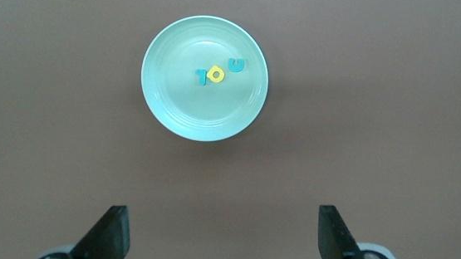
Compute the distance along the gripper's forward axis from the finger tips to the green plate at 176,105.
approx. 0.366 m
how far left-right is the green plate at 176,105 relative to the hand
0.103 m to the left
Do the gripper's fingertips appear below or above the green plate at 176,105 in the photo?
below
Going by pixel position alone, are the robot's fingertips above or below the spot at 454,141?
below
